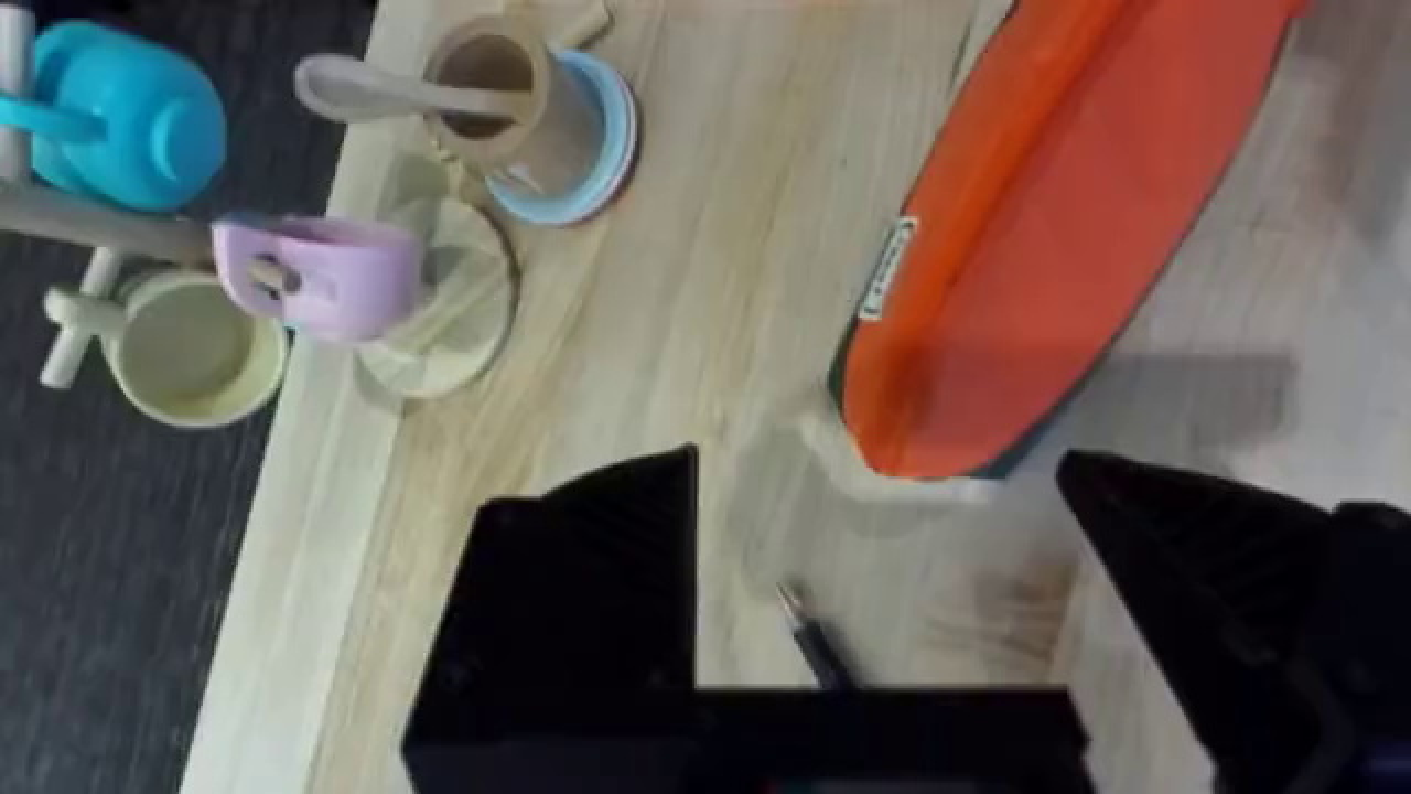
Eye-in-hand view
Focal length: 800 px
To grasp the pink cup, what opening width is needed, in inches? A rough figure will do.
2 inches.
From this vantage point, how far off is the pink cup?
(a) 18 inches
(b) 11 inches
(b)
